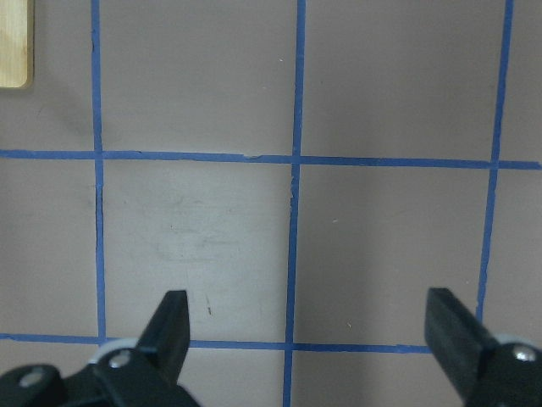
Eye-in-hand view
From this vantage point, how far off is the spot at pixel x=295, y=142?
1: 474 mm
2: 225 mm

1

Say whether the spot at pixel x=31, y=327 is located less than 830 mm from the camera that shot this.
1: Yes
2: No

1

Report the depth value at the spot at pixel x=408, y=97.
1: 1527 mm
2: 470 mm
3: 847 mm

2

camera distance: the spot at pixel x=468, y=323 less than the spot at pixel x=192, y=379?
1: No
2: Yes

2

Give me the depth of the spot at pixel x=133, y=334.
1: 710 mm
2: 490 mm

2

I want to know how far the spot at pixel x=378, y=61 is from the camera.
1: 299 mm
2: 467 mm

2

